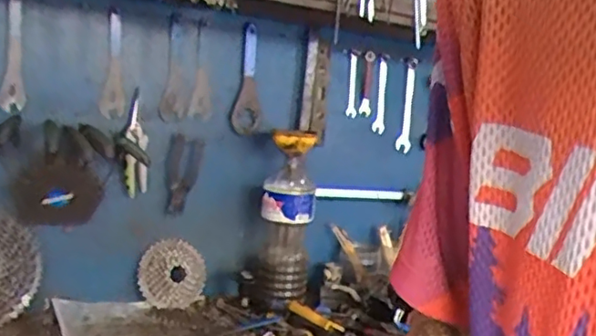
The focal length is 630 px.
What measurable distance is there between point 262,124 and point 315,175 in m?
0.163

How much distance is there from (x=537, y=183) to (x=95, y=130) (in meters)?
0.966

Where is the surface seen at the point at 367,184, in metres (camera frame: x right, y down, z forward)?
(0.162, 0.039, 1.454)

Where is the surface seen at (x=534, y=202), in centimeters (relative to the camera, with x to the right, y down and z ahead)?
(10.2, 1.5, 27.0)

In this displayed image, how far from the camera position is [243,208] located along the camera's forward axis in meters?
1.313

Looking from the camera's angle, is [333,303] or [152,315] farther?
[333,303]

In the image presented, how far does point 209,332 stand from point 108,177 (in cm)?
32.3

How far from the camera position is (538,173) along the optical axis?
0.267m

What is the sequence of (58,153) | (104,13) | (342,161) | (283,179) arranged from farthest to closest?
(342,161), (283,179), (104,13), (58,153)

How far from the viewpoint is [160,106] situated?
3.920 feet

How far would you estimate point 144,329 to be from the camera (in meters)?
1.081

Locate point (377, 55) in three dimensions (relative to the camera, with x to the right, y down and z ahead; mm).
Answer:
(181, -256, 1423)

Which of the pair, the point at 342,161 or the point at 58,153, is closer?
the point at 58,153

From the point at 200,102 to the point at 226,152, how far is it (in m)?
0.114

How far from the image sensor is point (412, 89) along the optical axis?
4.946 feet

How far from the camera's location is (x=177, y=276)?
3.989ft

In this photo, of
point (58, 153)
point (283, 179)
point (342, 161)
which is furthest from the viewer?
point (342, 161)

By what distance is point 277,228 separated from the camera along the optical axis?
126.0cm

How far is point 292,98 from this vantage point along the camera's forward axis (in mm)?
1325

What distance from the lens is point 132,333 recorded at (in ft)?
3.450

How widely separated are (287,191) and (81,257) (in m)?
0.406

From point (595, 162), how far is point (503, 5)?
3.50 inches
